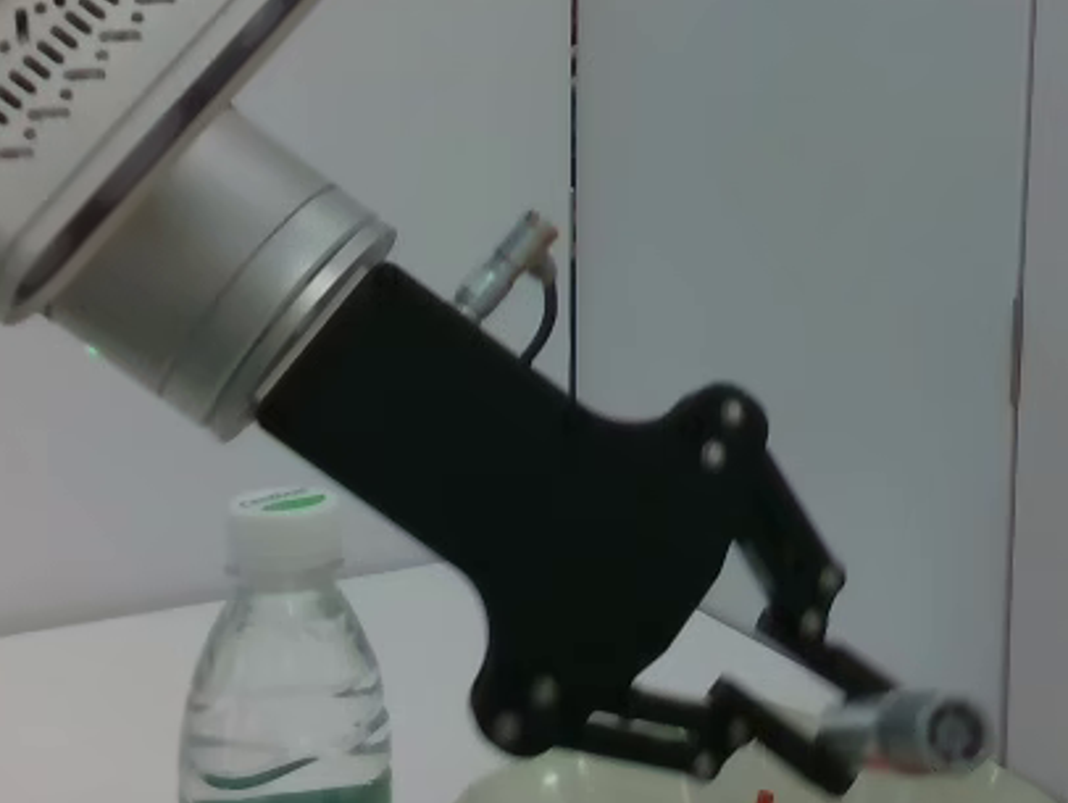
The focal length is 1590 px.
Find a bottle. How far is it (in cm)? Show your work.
Position in the image: (285, 788)
Endpoints: (190, 691), (380, 691)
Apparent span = 380 - 190 = 190 px
True span ≈ 5.2 cm
Distance = focal length · true span / apparent span = 1590 · 5.2 / 190 = 43.5 cm
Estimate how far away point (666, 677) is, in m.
0.801
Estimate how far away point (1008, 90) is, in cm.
67.4
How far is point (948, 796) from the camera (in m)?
0.584
